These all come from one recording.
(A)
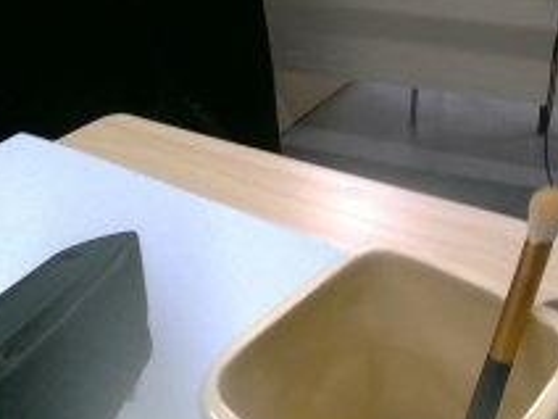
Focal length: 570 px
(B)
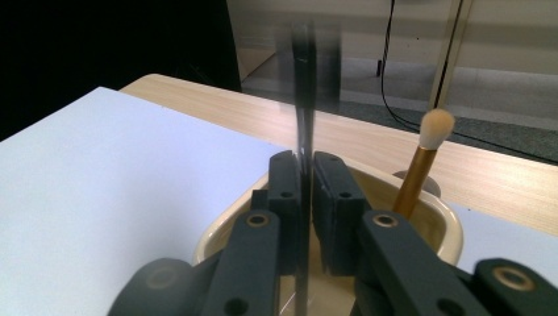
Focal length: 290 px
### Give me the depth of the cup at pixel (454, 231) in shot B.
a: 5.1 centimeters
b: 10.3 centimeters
b: 10.3 centimeters

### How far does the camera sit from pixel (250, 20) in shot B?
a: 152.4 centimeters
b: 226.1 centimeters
a: 152.4 centimeters

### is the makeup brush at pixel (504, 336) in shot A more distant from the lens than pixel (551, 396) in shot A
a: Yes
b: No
a: Yes

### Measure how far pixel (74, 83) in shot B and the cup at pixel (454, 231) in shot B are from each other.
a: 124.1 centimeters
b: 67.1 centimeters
a: 124.1 centimeters

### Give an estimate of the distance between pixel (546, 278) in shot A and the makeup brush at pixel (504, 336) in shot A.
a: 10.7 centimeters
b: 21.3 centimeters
b: 21.3 centimeters

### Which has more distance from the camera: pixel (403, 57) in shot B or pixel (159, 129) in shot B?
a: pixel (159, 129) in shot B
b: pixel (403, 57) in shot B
b: pixel (403, 57) in shot B

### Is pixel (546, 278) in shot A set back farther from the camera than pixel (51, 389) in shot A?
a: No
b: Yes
b: Yes

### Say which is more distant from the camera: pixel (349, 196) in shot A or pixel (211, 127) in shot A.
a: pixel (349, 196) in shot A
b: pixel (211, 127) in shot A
b: pixel (211, 127) in shot A

